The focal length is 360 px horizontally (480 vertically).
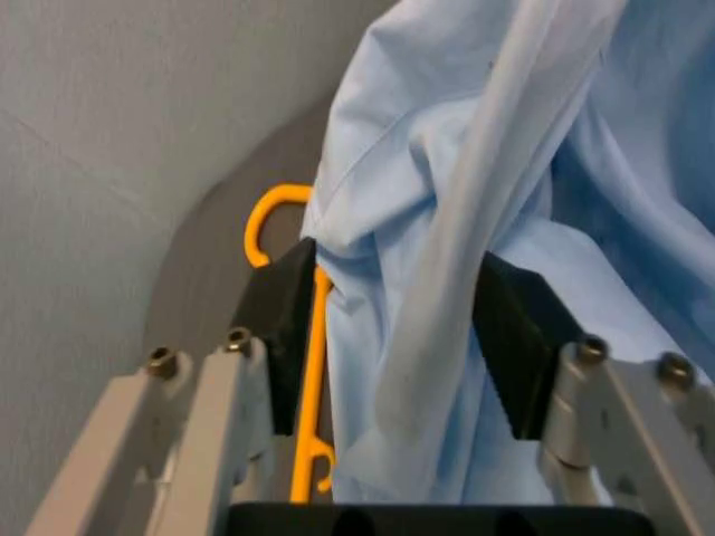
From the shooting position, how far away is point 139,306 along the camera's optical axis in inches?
16.51

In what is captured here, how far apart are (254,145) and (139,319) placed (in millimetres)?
203

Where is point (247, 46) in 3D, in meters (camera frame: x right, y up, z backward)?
(-0.091, 0.143, -0.307)

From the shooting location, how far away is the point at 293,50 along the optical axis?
31.4cm

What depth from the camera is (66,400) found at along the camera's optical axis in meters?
0.33

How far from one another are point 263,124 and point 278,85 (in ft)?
0.12

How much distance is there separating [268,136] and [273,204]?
7.5 centimetres

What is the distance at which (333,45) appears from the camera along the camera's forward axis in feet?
1.04

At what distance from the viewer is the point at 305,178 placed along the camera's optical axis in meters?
0.33

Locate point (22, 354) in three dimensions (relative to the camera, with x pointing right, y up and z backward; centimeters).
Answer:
(-28.7, -5.5, -31.2)

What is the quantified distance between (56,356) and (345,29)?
0.34m

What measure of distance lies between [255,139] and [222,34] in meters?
0.09

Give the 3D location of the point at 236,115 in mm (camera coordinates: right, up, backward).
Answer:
(-115, 112, -352)

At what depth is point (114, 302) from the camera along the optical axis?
398 mm

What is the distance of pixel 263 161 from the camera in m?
0.36

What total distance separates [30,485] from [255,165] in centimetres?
28.0

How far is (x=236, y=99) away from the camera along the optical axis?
0.34 m

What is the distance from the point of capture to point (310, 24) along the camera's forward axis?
0.30 metres
